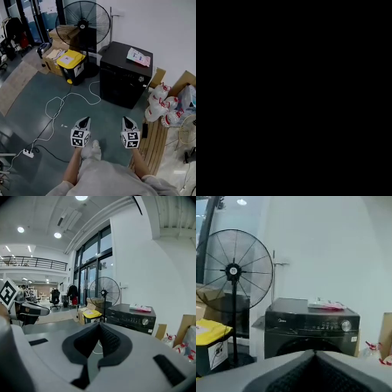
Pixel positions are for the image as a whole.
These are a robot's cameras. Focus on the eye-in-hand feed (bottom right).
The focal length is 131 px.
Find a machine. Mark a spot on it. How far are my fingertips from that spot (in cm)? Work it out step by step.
Where the fingertips would meet: pixel (322, 347), depth ≈ 11.0 cm
Machine: pixel (311, 323), depth ≈ 76.7 cm
Ahead = object depth - fingertip depth = 76.7 - 11.0 = 65.7 cm
Right of the fingertips ≈ -2.3 cm
Down from the fingertips ≈ 16.6 cm
Distance = √(ahead² + right² + down²) = √(65.7² + (-2.3)² + 16.6²) = 67.8 cm
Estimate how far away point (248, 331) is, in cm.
184.1
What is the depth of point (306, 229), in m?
1.491
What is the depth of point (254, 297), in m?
1.334
